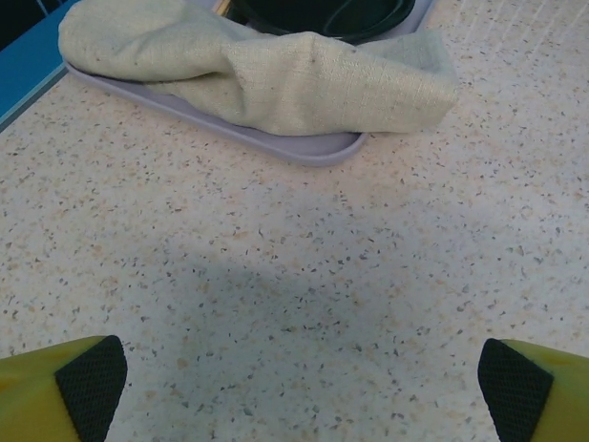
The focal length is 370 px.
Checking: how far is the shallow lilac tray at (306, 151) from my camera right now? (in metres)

0.226 metres

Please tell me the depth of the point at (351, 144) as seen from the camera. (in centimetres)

22.5 centimetres

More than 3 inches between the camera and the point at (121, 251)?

Yes

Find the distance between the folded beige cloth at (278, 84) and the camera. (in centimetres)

20.1 centimetres

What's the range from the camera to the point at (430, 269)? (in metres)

0.192 metres

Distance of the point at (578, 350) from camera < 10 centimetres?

No

